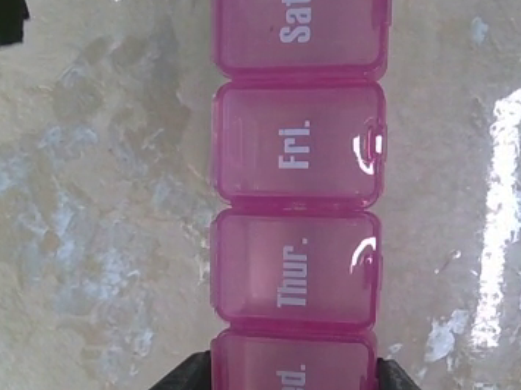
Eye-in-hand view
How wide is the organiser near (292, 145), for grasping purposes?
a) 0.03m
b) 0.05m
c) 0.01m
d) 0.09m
a
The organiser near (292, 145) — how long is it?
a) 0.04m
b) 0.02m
a
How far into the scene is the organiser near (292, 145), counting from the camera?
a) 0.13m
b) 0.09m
a
